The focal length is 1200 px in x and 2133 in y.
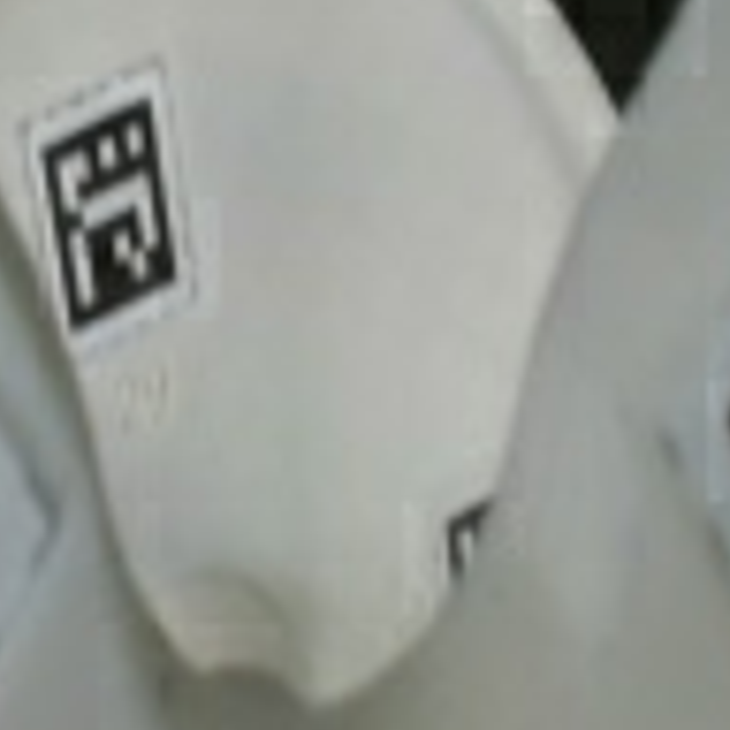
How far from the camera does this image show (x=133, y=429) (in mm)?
217

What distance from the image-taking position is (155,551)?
0.725ft

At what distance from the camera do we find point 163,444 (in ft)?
0.719

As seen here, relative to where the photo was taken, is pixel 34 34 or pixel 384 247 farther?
pixel 384 247

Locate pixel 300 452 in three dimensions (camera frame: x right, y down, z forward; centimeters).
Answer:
(-1.2, 0.9, 22.7)

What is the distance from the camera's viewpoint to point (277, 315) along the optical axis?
223 millimetres

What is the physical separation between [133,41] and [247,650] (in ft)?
0.223

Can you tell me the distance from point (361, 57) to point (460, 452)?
1.90 inches

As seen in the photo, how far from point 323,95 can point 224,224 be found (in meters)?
0.022

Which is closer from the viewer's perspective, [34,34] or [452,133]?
[34,34]

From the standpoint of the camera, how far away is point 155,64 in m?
0.210

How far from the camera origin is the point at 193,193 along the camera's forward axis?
0.215 meters

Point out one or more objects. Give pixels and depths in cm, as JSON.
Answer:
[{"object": "small tag", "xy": [110, 216], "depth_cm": 21.1}]

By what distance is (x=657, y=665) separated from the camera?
61 millimetres

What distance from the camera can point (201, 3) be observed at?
21.1 cm

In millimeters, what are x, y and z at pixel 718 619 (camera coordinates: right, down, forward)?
(17, 7, 61)

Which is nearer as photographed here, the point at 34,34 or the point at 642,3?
the point at 34,34

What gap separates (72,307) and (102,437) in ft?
0.048
